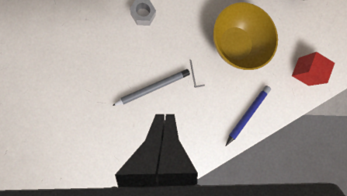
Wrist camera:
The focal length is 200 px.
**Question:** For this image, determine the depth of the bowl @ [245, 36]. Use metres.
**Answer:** ~0.373 metres

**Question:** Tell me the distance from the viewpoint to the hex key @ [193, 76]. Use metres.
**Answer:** ~0.356 metres

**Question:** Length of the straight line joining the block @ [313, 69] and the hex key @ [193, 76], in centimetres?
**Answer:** ~22.1 centimetres

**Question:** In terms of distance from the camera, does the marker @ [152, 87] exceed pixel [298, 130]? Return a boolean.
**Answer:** False

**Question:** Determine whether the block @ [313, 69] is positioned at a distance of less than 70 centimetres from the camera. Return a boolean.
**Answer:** True

